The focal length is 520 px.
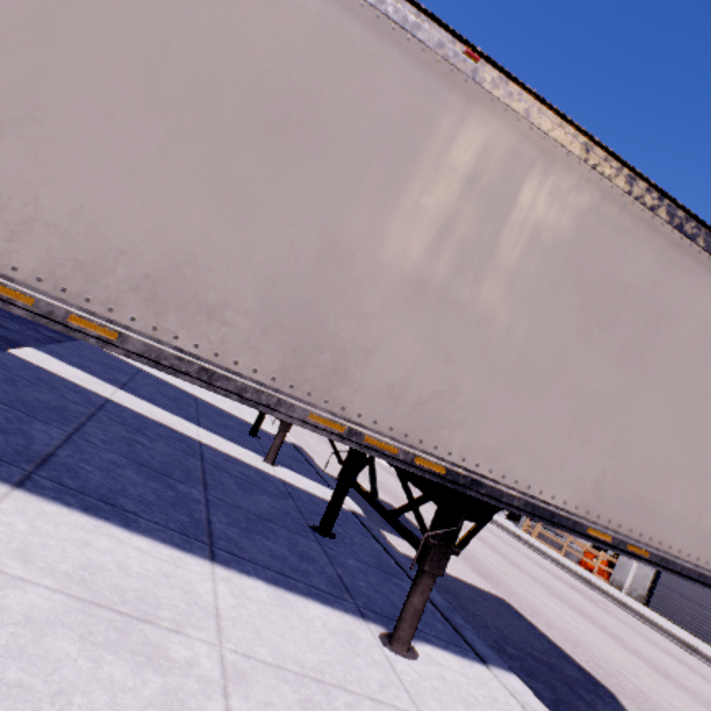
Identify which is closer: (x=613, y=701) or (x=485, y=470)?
(x=485, y=470)

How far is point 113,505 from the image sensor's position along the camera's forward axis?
374 cm

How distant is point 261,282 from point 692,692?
12.3 m

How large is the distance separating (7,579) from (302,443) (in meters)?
15.0

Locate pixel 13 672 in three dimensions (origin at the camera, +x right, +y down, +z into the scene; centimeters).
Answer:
(-113, 105, 193)

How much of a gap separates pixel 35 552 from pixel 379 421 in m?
1.91

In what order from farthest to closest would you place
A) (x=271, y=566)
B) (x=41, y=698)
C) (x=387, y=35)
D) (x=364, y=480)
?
(x=364, y=480) > (x=271, y=566) > (x=387, y=35) > (x=41, y=698)

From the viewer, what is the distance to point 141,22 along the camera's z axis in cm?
291

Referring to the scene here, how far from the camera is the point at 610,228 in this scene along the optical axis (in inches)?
155

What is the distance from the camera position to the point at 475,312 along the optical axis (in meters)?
3.62

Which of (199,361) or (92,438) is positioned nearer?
(199,361)

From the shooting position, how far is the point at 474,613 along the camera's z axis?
7246 mm

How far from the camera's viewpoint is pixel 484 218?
3.60 meters

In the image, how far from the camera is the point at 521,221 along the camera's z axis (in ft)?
12.1

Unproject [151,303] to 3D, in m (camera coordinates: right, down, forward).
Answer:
(-1.12, -0.30, 3.02)

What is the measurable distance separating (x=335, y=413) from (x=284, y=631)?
1.29m

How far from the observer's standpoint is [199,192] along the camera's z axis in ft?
10.0

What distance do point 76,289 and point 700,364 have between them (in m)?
4.69

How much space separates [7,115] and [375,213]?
202 centimetres

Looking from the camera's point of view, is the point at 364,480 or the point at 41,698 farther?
the point at 364,480

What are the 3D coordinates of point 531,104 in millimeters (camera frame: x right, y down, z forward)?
(1322, -1884, 3709)

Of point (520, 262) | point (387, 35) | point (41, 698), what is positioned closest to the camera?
point (41, 698)

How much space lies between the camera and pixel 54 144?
2833mm
